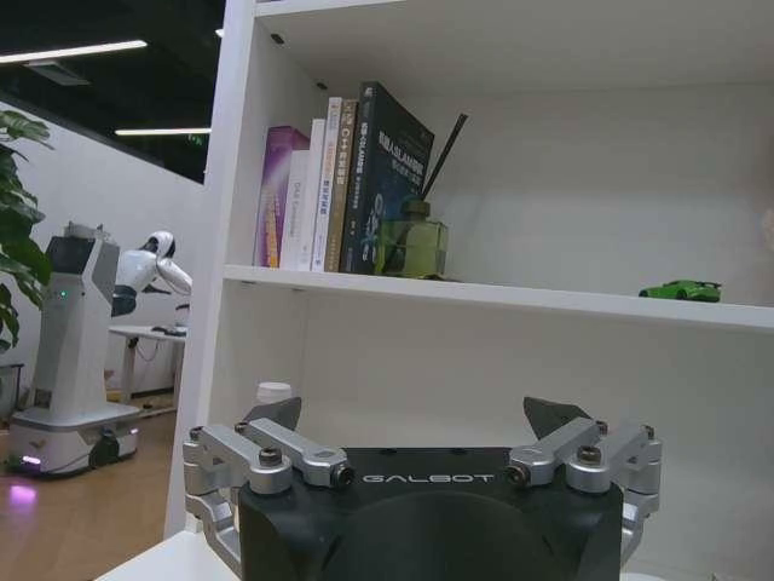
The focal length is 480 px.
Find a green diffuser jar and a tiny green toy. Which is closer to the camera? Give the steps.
Green diffuser jar: at (415, 241), depth ≈ 64.9 cm
Tiny green toy: at (699, 291), depth ≈ 46.5 cm
Compare the depths: 46.5 < 64.9
Answer: tiny green toy
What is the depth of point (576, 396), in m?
0.692
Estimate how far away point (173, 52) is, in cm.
507.5
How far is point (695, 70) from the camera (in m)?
0.631
